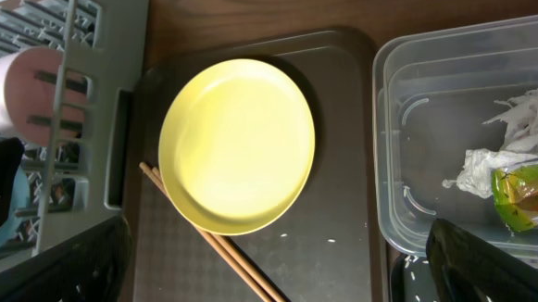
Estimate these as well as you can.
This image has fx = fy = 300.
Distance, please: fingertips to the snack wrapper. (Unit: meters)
0.216 m.

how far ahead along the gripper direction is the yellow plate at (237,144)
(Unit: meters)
0.225 m.

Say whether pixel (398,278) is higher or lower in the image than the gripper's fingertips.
Lower.

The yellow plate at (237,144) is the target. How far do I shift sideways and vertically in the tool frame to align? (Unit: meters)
Left: 0.043 m, then down: 0.077 m.

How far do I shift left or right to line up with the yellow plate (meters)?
Left: 0.043 m.

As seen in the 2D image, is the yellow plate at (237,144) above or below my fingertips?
Above.

